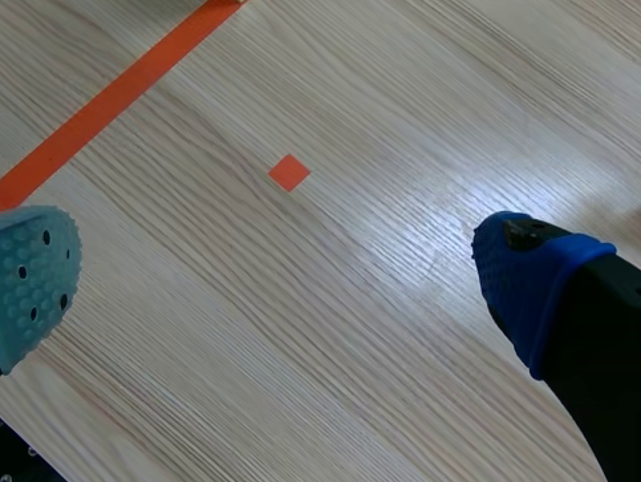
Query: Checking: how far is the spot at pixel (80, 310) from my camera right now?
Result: 300 millimeters
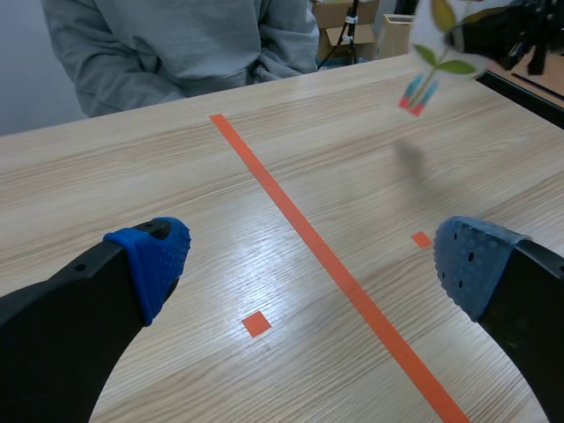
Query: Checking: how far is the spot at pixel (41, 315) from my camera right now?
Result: 63 millimeters
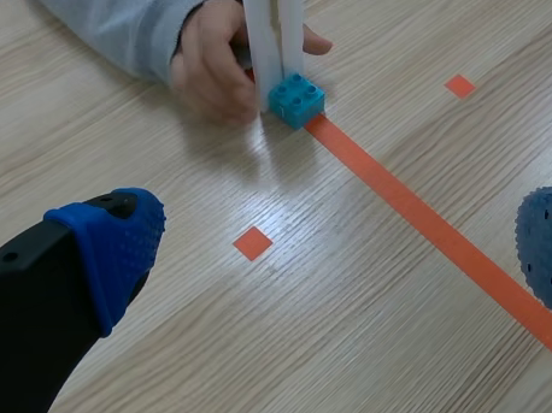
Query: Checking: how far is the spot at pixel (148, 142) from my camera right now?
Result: 381 millimeters
